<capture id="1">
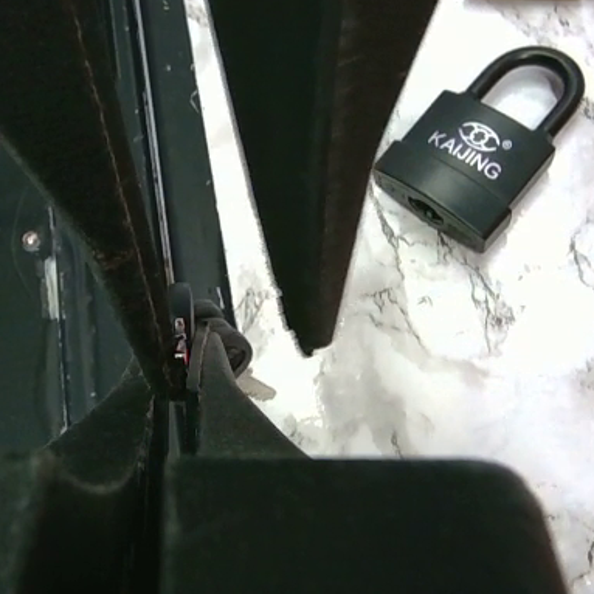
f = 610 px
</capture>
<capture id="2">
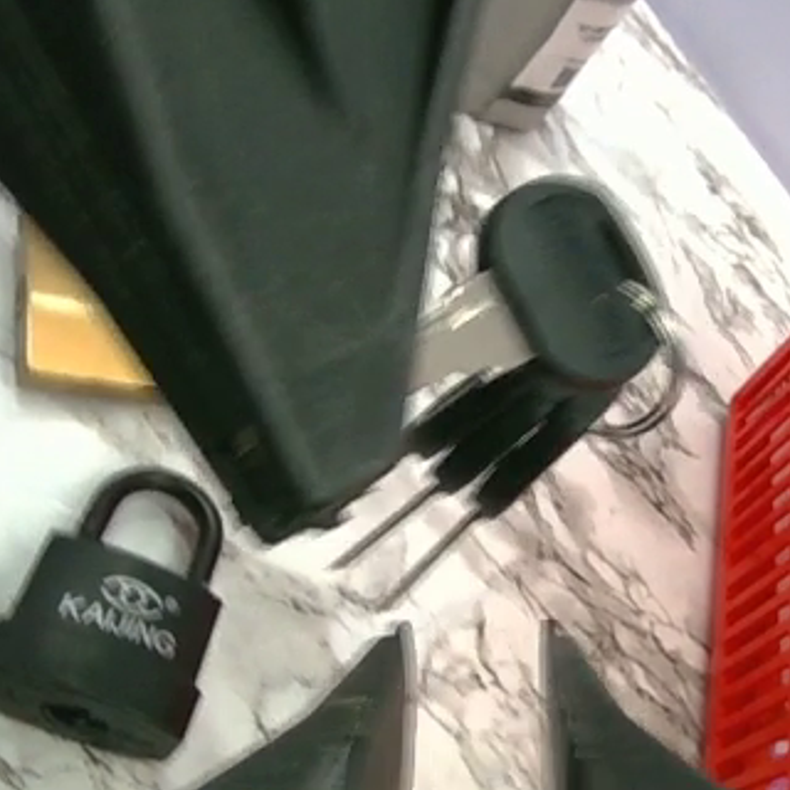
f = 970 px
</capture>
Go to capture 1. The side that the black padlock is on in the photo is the right.
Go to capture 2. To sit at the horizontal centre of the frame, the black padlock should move right.
